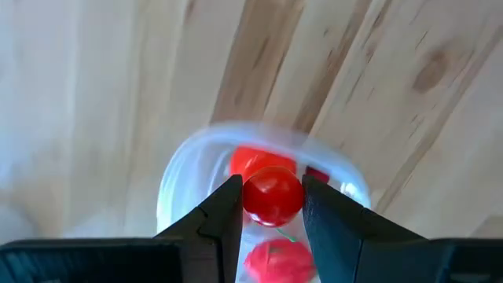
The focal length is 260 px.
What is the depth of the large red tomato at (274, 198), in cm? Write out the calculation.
Physical size: about 2.3 cm
Endpoints: (252, 176), (293, 217)
Size in the image = sqrt((293 - 252)^2 + (217 - 176)^2) = 58 px
Distance = focal length * physical size / size in the image = 260 * 2.3 / 58 = 10.3 cm
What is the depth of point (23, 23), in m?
0.222
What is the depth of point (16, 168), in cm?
29.3
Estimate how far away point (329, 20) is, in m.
0.186
